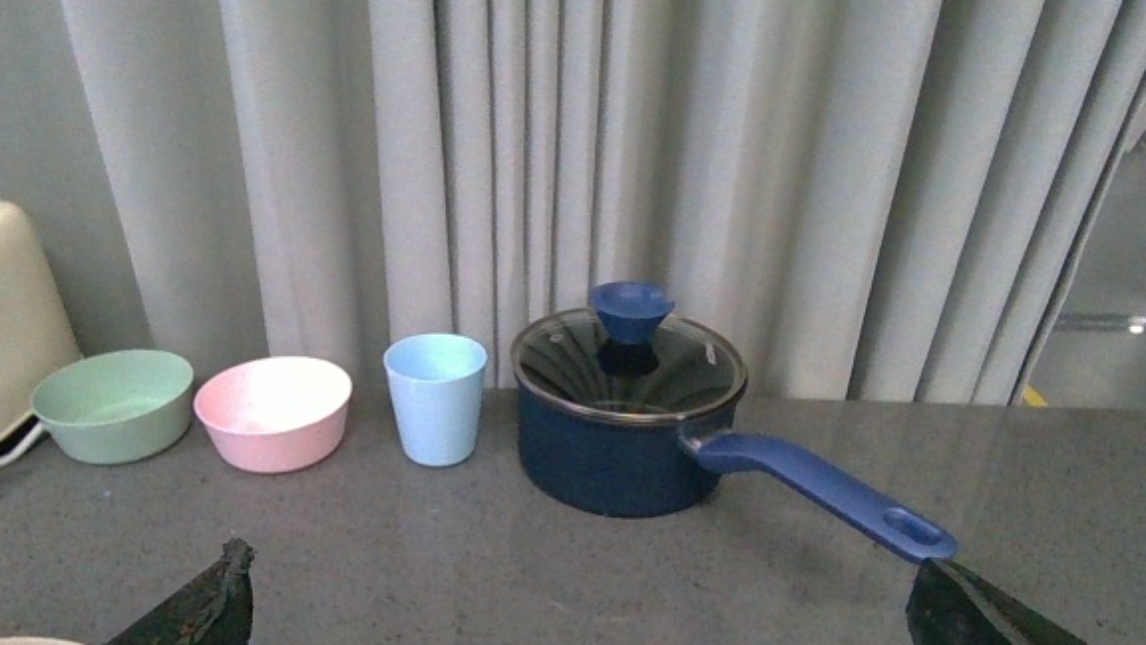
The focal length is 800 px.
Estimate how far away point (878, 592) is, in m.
0.490
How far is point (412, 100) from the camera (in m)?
0.564
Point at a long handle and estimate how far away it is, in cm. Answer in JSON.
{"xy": [856, 502], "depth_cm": 40.5}
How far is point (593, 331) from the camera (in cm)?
60.7
